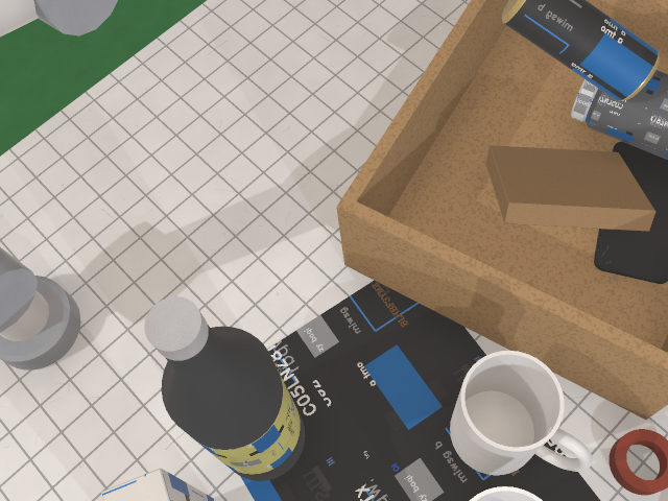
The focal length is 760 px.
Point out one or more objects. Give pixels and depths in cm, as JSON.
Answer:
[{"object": "can", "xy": [586, 43], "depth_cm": 64.5}, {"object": "box", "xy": [567, 189], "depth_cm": 66.5}, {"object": "mug", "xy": [511, 416], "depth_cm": 65.7}]

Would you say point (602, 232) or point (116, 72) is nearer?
point (602, 232)

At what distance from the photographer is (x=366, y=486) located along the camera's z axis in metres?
0.645

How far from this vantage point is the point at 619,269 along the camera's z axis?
0.699m

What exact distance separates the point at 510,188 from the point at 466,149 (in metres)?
0.124

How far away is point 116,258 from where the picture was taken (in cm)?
75.2

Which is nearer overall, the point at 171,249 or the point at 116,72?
the point at 171,249

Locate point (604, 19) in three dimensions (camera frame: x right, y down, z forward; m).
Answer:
(0.231, -0.197, 0.647)

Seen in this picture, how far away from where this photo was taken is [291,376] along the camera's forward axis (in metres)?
0.689

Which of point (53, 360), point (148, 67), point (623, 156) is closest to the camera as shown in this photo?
point (53, 360)

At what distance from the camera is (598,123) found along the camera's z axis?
0.726m

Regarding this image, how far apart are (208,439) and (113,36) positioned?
4.695ft

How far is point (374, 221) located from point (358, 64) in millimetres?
281

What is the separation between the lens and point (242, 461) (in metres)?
0.562

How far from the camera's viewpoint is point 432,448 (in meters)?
0.654

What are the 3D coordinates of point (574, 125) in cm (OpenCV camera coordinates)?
(24.6, -12.7, 77.6)

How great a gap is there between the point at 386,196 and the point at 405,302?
3.94 inches

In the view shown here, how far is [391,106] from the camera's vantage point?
2.640ft
